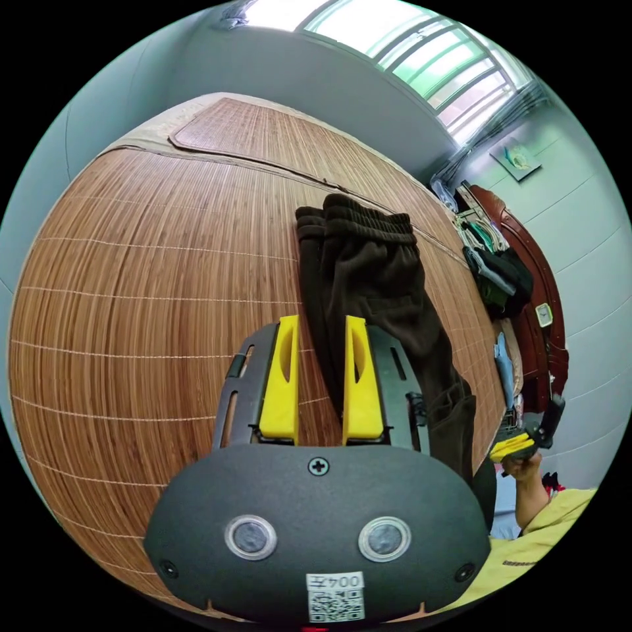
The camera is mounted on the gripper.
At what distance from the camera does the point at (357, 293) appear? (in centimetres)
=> Depth: 22.6 centimetres.
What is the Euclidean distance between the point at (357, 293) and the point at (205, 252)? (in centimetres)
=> Around 18.4 centimetres, point to point.
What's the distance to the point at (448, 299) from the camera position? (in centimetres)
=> Approximately 44.9 centimetres.
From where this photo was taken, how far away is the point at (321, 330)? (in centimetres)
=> The point at (321, 330) sits about 20.3 centimetres away.
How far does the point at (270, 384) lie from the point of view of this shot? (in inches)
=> Estimated at 3.1 inches.
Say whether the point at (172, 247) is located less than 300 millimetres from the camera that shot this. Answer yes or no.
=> yes
